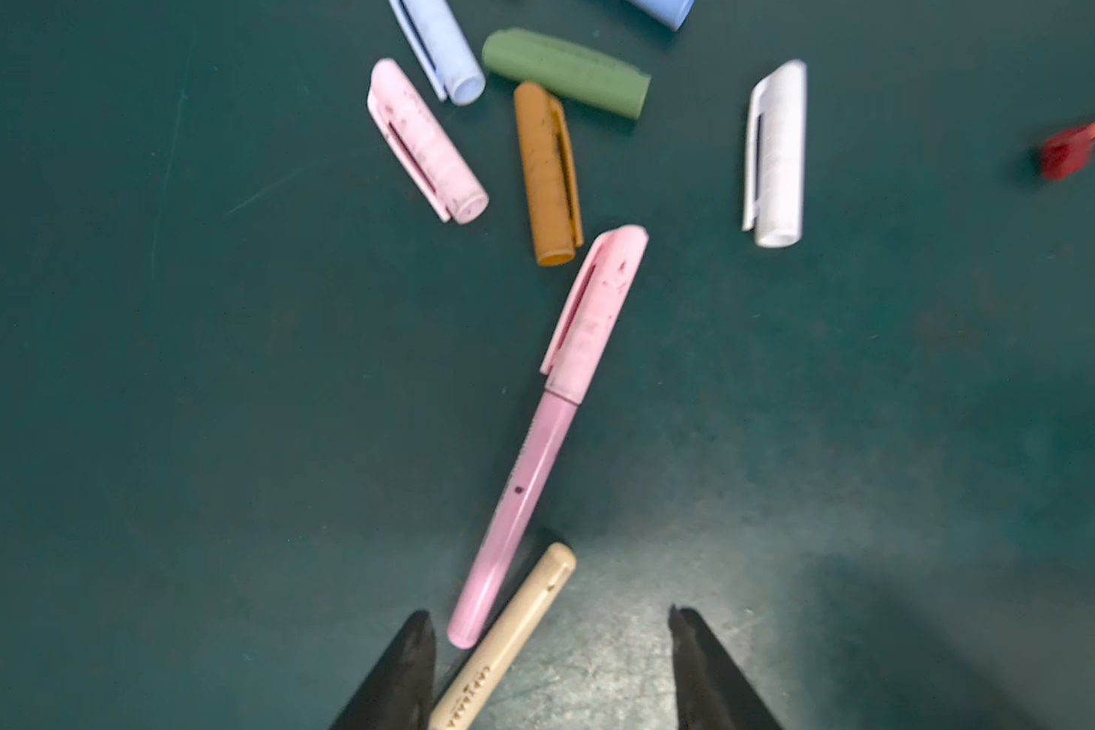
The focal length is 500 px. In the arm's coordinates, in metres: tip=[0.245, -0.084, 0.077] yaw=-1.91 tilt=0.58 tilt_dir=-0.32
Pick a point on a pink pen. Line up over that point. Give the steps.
Pink pen: pixel (523, 486)
Where the gripper would land: (547, 554)
Offset right in the image: about -0.007 m
Offset up in the image: about 0.020 m
Image right, in the arm's axes = (cos(yaw), sin(yaw)) = (cos(-1.91), sin(-1.91)) = (-0.333, -0.943)
Image up, in the arm's axes = (-sin(yaw), cos(yaw)) = (0.943, -0.333)
Move = offset right * image right + offset up * image up = -0.007 * (-0.333, -0.943) + 0.020 * (0.943, -0.333) = (0.021, 0.000) m
Goal = tip + move = (0.245, -0.084) + (0.021, 0.000) = (0.266, -0.084) m
Distance to move = sqrt(0.021^2 + 0.000^2) = 0.021 m
Lined up to begin with (within 0.02 m)? 0.021 >= 0.02, so no
